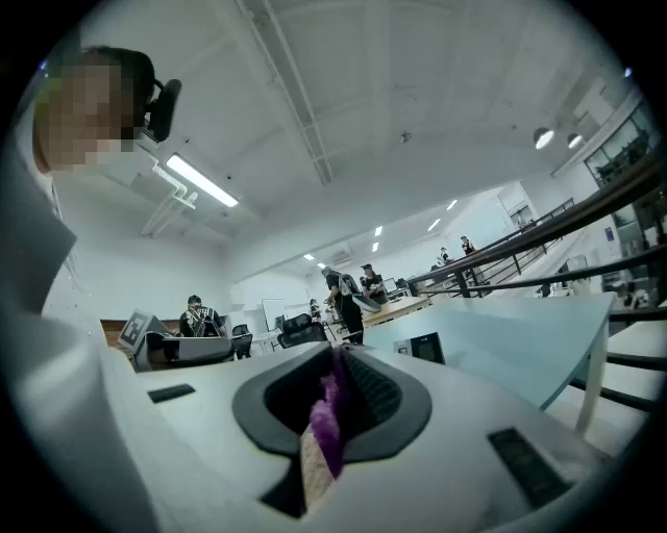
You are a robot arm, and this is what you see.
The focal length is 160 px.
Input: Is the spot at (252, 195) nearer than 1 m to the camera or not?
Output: no
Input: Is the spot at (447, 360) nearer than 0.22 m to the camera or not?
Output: no
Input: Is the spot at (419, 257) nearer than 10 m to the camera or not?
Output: yes
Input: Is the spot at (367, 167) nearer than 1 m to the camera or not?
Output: no
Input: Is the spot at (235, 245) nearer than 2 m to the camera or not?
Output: no
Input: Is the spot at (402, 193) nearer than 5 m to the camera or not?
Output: yes
